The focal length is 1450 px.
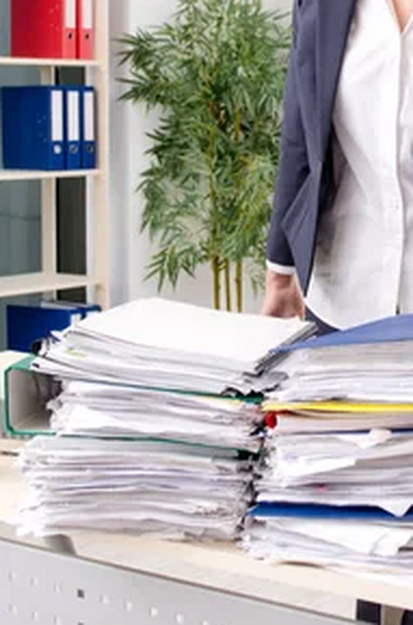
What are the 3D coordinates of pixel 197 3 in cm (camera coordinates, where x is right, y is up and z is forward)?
(-3, 114, 531)

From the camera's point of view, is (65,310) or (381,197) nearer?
(381,197)

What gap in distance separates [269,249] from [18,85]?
3350mm

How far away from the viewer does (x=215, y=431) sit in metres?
1.46

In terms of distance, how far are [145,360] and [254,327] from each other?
18 cm

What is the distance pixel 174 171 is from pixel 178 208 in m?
0.14

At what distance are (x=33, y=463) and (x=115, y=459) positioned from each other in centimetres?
9

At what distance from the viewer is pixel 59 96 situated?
16.3 ft

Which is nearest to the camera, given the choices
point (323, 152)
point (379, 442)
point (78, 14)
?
point (379, 442)

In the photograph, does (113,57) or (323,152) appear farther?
(113,57)

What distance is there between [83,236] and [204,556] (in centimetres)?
409

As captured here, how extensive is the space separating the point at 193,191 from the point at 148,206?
0.18m

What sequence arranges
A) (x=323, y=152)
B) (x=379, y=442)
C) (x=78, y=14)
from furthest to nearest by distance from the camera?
1. (x=78, y=14)
2. (x=323, y=152)
3. (x=379, y=442)

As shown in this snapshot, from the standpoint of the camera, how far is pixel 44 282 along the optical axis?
5.17 meters

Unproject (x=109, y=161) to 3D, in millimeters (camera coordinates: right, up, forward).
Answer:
(-356, 553, 5318)

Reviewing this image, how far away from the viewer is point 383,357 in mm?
1379

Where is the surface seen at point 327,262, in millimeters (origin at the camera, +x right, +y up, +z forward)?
(177, 72, 2118)

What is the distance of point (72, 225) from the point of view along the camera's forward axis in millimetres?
5515

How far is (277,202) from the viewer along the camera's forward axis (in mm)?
2190

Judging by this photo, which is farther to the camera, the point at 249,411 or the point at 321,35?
the point at 321,35

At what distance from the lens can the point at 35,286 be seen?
5092mm

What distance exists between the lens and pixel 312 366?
4.64ft

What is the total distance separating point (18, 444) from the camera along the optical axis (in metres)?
1.96
